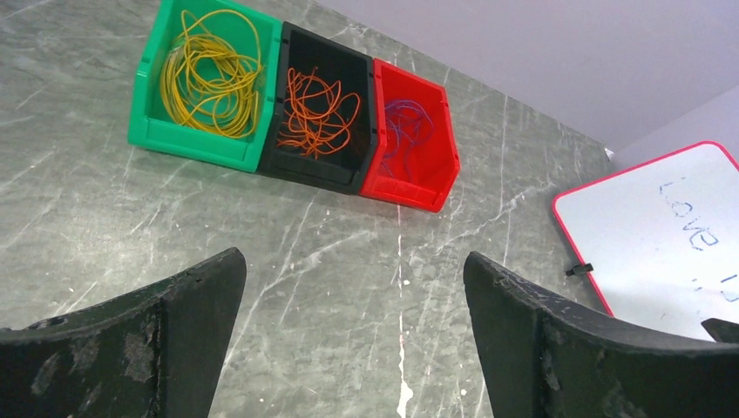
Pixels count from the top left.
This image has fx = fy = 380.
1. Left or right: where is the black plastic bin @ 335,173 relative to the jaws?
That's left.
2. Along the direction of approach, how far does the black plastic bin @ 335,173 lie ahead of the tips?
That'd be 225 millimeters.
